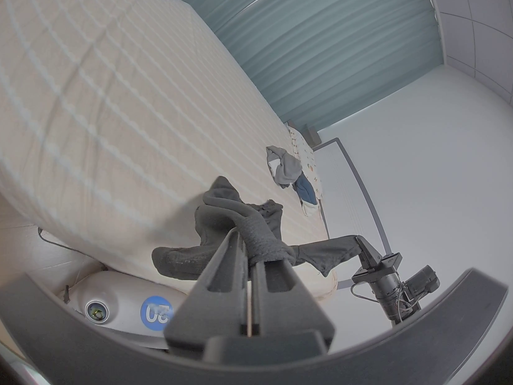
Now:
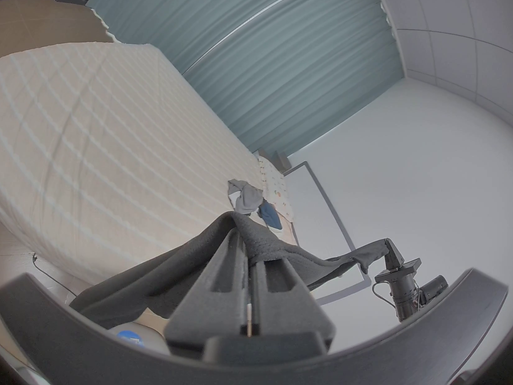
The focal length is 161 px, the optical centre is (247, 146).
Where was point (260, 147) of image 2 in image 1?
[290, 119]
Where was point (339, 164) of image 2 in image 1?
[372, 144]
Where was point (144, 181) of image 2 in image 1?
[183, 133]
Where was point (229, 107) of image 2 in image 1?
[262, 72]
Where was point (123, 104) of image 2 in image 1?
[157, 47]
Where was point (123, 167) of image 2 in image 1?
[158, 113]
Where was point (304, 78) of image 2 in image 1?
[344, 49]
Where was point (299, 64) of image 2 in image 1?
[339, 33]
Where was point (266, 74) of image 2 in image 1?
[304, 40]
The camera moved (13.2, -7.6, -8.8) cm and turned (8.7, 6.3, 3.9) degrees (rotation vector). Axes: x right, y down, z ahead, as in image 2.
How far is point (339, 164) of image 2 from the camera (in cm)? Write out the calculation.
In image 1: (372, 144)
Lens distortion: too large to triangulate
Depth ≈ 162.9 cm
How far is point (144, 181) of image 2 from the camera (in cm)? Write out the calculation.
In image 1: (183, 133)
Lens distortion: too large to triangulate
Depth ≈ 47.7 cm
